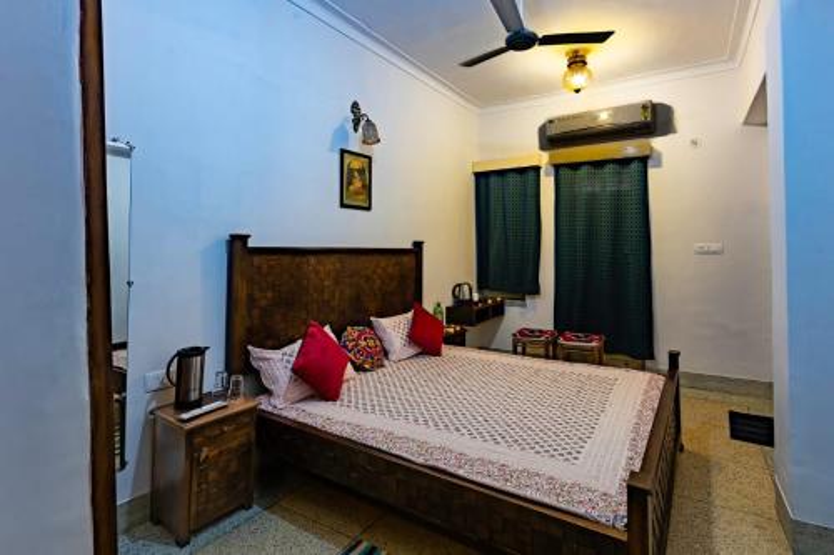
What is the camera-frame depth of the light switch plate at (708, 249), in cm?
397.7
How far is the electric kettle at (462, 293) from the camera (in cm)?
482.4
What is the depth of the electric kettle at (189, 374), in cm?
212.5
